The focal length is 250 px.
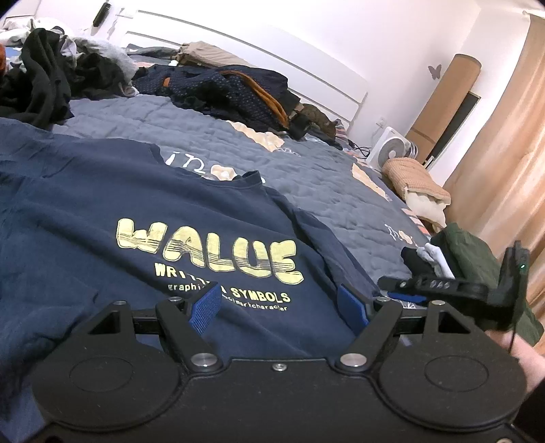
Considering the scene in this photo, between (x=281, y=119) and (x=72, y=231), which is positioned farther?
(x=281, y=119)

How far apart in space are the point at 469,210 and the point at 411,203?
0.43m

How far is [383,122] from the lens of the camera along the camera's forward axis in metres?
1.85

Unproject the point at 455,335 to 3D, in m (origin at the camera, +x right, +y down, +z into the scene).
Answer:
(0.056, 0.035, 0.061)

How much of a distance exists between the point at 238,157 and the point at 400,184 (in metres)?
1.22

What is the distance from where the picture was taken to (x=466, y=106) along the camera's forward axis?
55.97 inches

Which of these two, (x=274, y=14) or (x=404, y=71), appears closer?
(x=274, y=14)

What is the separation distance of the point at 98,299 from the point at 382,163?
1.88 meters

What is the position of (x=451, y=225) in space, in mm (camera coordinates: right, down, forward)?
(362, 3, 447)

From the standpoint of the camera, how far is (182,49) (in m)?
1.04

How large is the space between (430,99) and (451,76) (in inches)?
12.05

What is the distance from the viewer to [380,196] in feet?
3.13

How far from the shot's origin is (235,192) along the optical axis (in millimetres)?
385

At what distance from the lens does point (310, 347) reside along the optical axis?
0.774ft

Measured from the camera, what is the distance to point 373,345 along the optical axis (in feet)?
0.21

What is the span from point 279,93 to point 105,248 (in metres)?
0.91

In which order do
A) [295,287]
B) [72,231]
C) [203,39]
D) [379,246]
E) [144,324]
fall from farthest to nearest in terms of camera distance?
[203,39] → [379,246] → [295,287] → [72,231] → [144,324]

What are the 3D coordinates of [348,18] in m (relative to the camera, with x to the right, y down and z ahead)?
(0.494, -1.476, 1.324)

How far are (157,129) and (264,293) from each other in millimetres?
414

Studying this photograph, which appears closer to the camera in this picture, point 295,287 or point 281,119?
point 295,287

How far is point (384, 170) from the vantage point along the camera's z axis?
1.66 m

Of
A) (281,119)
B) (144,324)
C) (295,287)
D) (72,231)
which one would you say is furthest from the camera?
(281,119)

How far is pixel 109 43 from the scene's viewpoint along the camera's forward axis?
1.400ft
